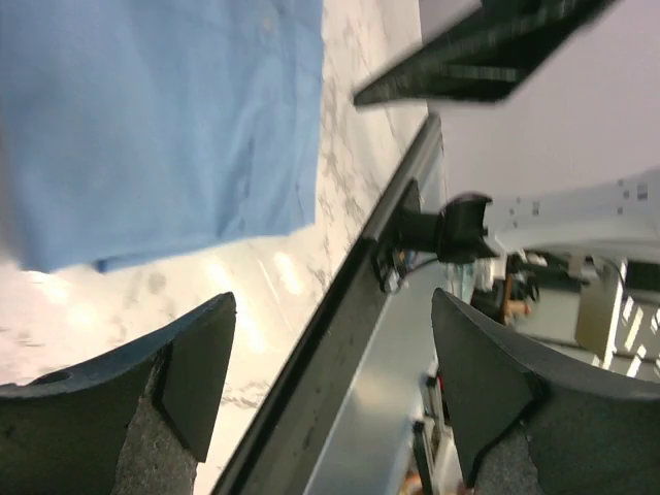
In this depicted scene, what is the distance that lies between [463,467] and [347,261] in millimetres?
385

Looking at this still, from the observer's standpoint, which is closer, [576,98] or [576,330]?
[576,98]

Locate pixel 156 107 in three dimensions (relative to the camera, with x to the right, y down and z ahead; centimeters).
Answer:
(-8.9, -7.0, 20.0)

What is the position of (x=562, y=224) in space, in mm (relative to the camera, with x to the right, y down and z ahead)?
(258, -28, 457)

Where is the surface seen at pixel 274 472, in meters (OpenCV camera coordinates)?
(-0.058, 0.214, 0.383)

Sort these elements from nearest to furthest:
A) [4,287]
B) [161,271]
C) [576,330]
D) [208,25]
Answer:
[4,287]
[208,25]
[161,271]
[576,330]

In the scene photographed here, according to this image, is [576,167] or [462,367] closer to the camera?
[462,367]

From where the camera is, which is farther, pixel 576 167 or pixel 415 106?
pixel 576 167

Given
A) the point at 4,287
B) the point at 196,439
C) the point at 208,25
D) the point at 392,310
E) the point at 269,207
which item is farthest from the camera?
the point at 392,310

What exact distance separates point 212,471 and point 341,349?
21.5cm

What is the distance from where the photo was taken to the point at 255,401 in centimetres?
34.9

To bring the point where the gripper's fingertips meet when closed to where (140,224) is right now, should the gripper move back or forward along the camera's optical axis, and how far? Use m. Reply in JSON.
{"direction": "forward", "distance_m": 0.051}

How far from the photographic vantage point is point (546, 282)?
395.2 cm

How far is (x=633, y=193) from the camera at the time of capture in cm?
41.1

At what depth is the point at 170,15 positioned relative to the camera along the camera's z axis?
201 millimetres

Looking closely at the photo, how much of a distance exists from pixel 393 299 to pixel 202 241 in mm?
437

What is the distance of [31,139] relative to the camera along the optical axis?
16.1 centimetres

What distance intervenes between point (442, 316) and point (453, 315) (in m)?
0.012

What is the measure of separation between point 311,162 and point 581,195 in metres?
0.316

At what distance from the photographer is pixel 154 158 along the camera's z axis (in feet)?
0.664

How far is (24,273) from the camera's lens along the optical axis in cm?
17.8

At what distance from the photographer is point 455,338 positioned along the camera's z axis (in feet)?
0.388

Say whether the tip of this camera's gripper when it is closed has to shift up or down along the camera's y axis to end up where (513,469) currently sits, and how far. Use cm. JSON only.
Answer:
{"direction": "down", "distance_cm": 2.6}

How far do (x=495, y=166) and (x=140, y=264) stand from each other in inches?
29.80

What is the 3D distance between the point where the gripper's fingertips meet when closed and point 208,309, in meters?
0.046

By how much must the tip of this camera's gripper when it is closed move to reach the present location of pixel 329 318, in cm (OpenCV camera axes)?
(-0.6, 6.1, 31.5)

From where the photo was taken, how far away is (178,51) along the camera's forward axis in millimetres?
205
